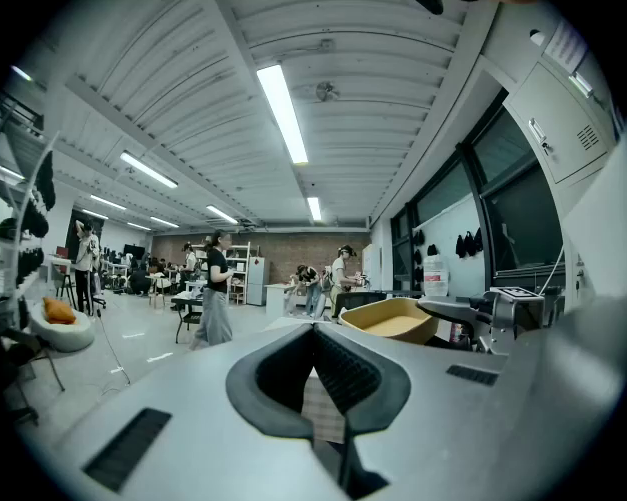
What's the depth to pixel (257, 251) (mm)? Around 6643 millimeters.
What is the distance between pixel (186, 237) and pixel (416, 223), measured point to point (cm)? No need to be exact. Around 979 centimeters.
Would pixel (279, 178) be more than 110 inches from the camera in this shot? Yes.
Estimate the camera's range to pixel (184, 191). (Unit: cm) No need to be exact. Around 381 centimeters.
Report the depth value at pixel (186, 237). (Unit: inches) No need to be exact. Around 259 inches.
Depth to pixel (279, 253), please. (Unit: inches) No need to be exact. Around 259 inches.
